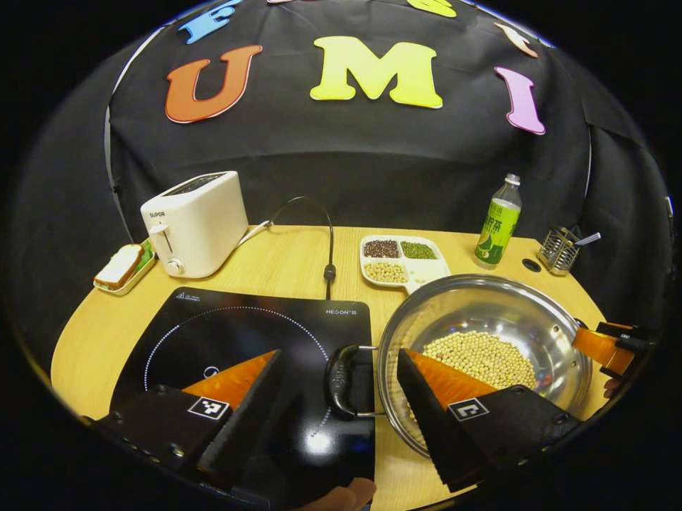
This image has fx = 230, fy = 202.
Let me check the distance from the spot at (x=318, y=394) to the light wood-grain table at (x=293, y=266). Report lengths in meters. Number only. -> 0.261
Verify: the light wood-grain table at (x=293, y=266) has smaller depth from the camera than the spot at (x=307, y=364). (yes/no) -> no
Depth of the spot at (x=162, y=298) from the viewer? Report lengths in meters. Number only. -> 0.286
How far does the spot at (x=464, y=332) sit from the spot at (x=366, y=182)? Report lengths in meters. Number only. -> 0.454
Which one is closer to the lens, the spot at (x=366, y=182) or the spot at (x=234, y=191), in this image? -> spot at (x=234, y=191)
Depth to the spot at (x=318, y=394), please. Report lengths in meters. Number only. -> 0.151
Depth check: is the spot at (x=464, y=332) in front of the spot at (x=168, y=197) from the camera's point of view? (yes/no) -> yes
